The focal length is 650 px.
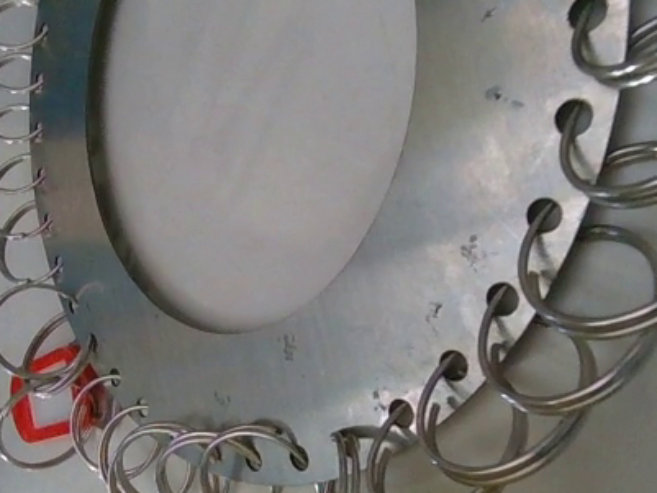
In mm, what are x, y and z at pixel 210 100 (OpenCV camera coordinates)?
(-22, -27, 123)

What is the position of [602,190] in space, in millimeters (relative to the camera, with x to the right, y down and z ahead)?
(31, -6, 73)

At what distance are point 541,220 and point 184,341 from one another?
0.074 meters

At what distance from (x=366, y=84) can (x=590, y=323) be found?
48 mm

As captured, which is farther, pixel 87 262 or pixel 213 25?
pixel 87 262

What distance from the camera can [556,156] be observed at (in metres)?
0.079

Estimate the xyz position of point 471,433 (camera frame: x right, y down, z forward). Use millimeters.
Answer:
(20, 26, 87)

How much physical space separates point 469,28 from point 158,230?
7.7 cm

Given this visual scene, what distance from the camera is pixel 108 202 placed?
0.470ft

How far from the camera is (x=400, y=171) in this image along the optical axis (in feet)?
0.309

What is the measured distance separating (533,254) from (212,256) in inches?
2.51

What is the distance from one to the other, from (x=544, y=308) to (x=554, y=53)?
0.031 m

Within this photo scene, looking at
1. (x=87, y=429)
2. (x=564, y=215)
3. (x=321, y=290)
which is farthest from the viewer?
(x=87, y=429)

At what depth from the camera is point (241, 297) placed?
0.118 m

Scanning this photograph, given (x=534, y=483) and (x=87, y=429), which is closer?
(x=534, y=483)

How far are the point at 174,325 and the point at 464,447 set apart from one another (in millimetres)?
64

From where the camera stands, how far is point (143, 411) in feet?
0.438

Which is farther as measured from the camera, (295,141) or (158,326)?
(158,326)

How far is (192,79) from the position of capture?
127 mm

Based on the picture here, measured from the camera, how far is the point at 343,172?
0.102 metres

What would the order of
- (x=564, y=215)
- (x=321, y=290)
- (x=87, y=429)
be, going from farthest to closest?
(x=87, y=429) > (x=321, y=290) > (x=564, y=215)

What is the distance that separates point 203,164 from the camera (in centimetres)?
12.5

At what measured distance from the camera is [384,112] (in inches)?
3.81
